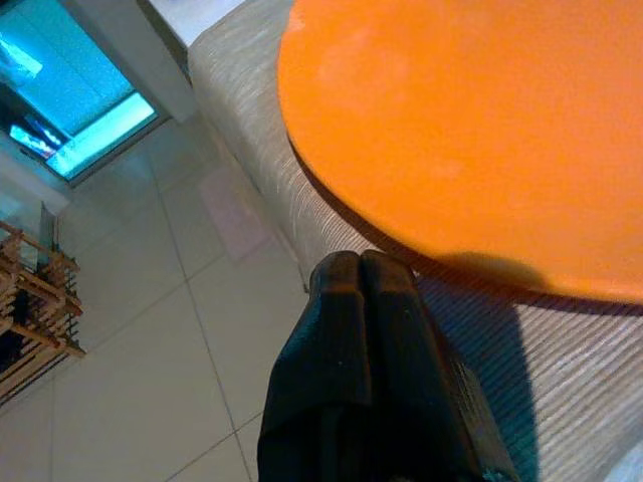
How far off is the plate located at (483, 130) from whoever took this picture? 12 cm
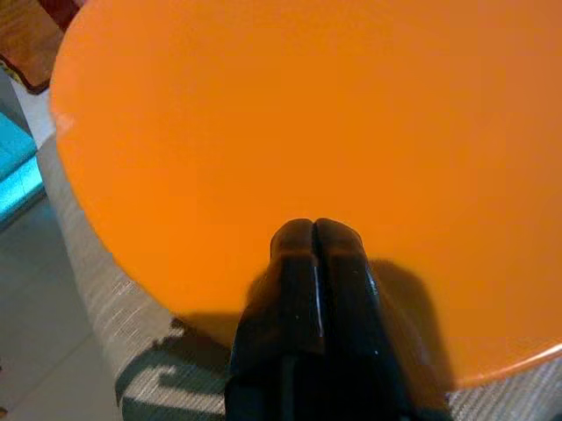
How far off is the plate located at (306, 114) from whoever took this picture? 13 cm
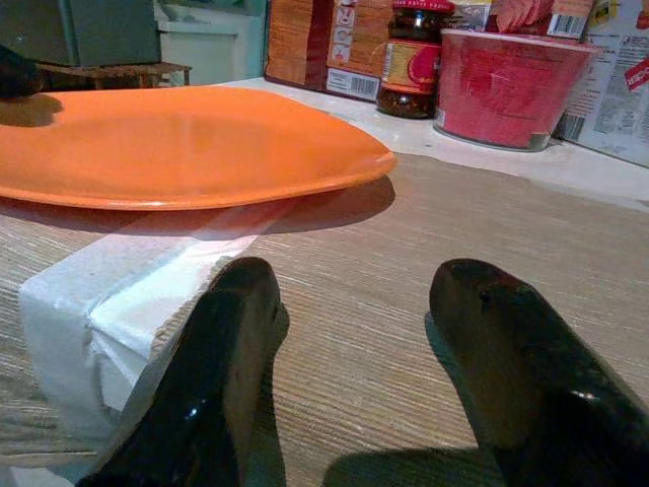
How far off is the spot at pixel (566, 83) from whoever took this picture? 33 cm
